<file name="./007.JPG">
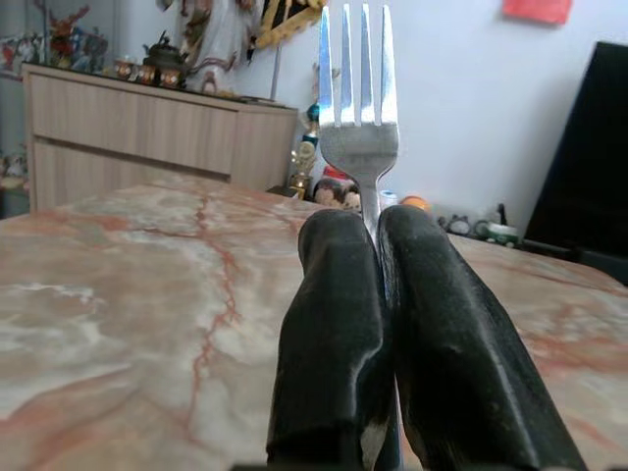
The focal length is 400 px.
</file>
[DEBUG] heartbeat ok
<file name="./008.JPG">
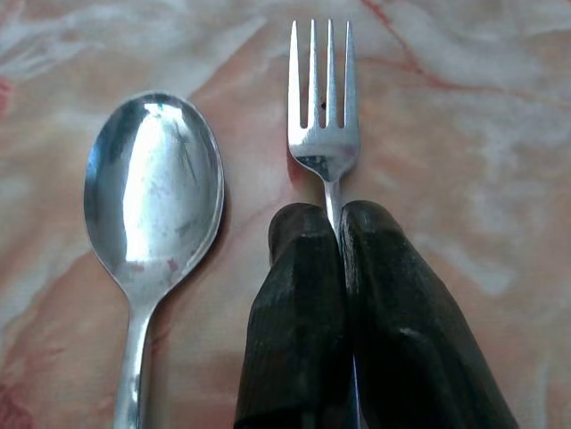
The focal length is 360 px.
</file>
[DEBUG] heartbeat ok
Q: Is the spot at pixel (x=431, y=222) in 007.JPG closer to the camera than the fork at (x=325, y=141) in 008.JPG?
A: Yes
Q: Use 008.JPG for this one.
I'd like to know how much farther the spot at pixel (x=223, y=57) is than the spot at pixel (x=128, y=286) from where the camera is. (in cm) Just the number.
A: 5.1
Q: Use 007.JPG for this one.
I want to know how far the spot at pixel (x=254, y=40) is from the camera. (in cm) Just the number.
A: 134.6
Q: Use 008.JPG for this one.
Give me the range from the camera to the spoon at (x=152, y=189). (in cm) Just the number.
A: 10.5
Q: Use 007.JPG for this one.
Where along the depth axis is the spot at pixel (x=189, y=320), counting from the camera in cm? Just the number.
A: 33.0
